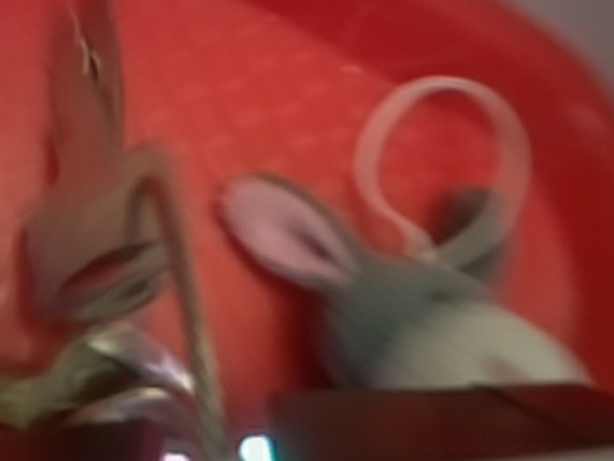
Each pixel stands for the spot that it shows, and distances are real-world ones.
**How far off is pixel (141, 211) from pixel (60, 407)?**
About 1.3 inches, straight-line.

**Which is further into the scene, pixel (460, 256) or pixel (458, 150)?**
Probably pixel (458, 150).

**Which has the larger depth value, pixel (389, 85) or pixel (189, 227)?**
Pixel (389, 85) is the farther one.

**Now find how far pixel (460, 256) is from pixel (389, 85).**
Best guess: 1.5 inches.

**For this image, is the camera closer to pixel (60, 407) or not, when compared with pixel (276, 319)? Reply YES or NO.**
YES

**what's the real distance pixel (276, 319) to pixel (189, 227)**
Straight line: 0.9 inches.

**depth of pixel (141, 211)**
Its depth is about 3.6 inches.

